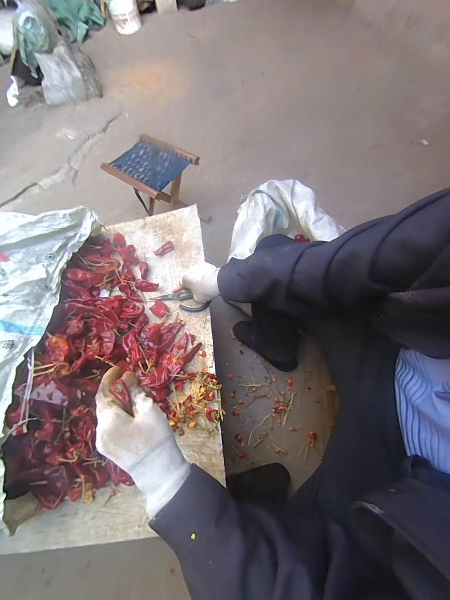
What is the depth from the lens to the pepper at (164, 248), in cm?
68.5
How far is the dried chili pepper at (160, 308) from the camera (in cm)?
60.5
